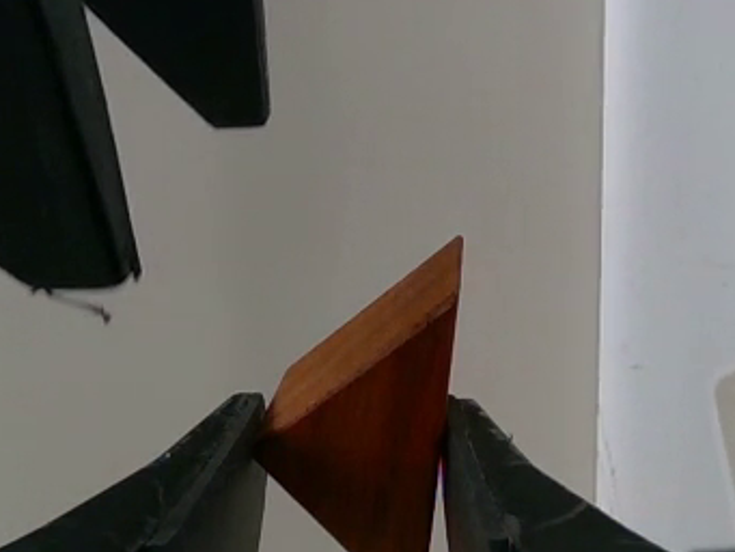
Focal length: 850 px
Question: Estimate depth: the point at column 470, row 216. I need it in meters.
Answer: 0.642

Question: Estimate depth: the point at column 205, row 445. I need it in meters.
Answer: 0.117

Question: Estimate depth: the point at column 231, row 143. I need it in meters.
Answer: 0.614

Question: Estimate depth: the point at column 384, row 356. I need it in meters.
Answer: 0.121

Question: Estimate depth: the point at column 156, row 395. I need it in meters.
Answer: 0.626

